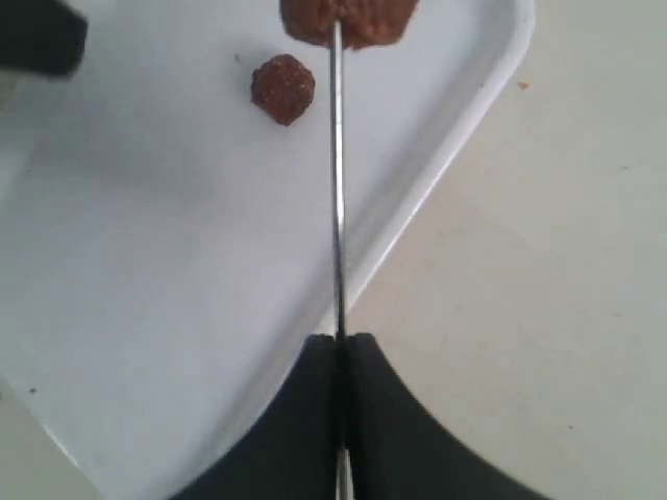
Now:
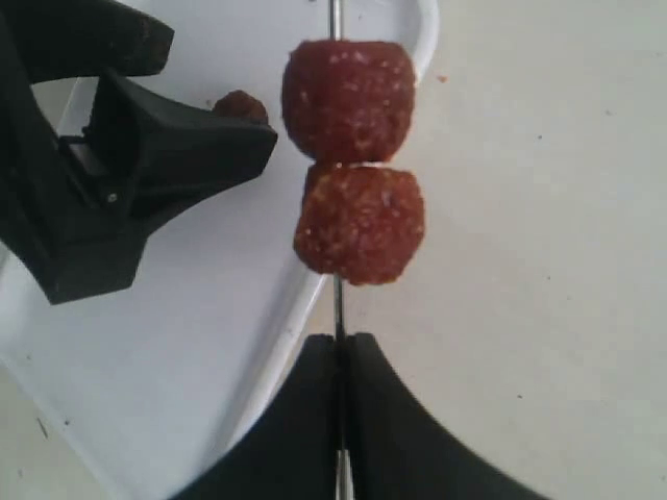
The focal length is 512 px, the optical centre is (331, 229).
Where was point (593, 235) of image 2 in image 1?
[661, 275]
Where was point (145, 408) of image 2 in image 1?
[134, 387]
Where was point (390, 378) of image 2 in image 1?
on the gripper
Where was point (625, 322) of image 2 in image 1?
out of view
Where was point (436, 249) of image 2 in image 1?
[492, 264]
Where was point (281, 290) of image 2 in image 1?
[312, 281]
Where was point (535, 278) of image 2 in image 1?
[595, 309]
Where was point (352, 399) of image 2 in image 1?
on the gripper
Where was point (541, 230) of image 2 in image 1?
[609, 262]
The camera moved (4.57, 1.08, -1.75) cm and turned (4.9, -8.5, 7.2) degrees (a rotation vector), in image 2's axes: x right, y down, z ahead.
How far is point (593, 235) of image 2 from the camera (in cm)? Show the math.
In image 1: (661, 275)
Lens distortion: small
With the camera's turn undone = (661, 275) rotated by (-4.9, 8.5, -7.2) degrees = (791, 275)
Shift in x = 791 - 593 = 198 px
Pixels from centre = 791 - 331 = 460 px
Depth = (focal length × move right - pixels from centre × move ahead) / shift = (512 × 4.57 - 460 × (-1.75)) / 198 = (2339.84 - (-805)) / 198 = 3144.84 / 198 = 15.9 cm
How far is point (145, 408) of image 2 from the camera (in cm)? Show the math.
In image 1: (134, 387)
Lens distortion: small
With the camera's turn undone = (134, 387) rotated by (-4.9, 8.5, -7.2) degrees = (236, 447)
Shift in x = 236 - 145 = 91 px
Pixels from centre = 236 - 331 = -95 px
Depth = (focal length × move right - pixels from centre × move ahead) / shift = (512 × 4.57 - (-95) × (-1.75)) / 91 = (2339.84 - 166.25) / 91 = 2173.59 / 91 = 23.9 cm
